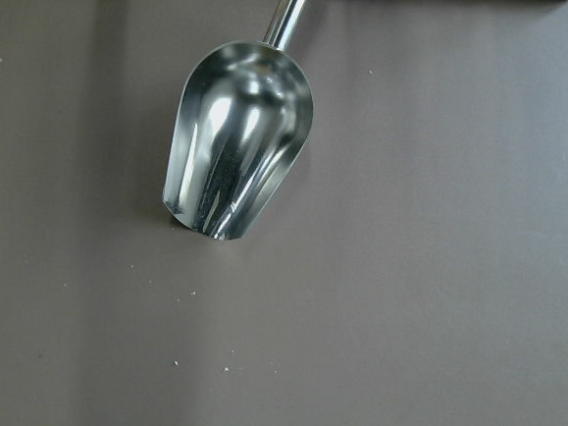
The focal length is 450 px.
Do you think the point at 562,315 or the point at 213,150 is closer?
the point at 213,150

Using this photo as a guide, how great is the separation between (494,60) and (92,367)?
407mm

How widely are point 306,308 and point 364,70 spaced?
0.20 m

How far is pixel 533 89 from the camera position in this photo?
0.38 m

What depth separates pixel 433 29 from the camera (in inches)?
14.82

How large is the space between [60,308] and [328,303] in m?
0.21

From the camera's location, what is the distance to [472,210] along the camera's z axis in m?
0.37

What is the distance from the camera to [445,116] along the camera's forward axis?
0.37 m

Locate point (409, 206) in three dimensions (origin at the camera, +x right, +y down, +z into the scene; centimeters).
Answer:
(10.1, -0.5, 36.6)

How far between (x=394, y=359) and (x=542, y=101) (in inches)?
9.52

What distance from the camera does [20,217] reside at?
0.36 metres

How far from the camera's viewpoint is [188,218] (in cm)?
34.7

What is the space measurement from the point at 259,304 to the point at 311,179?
108 mm

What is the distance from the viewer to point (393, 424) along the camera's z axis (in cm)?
35.5

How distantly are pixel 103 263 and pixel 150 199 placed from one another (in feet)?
0.20

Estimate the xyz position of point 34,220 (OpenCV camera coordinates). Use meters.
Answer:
(-0.198, 0.006, 0.356)

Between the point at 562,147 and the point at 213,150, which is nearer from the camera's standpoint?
the point at 213,150

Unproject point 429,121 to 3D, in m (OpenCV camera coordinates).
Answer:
(0.118, -0.075, 0.371)

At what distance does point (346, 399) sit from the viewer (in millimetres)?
355

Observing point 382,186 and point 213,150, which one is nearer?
point 213,150

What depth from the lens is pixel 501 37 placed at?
378 millimetres
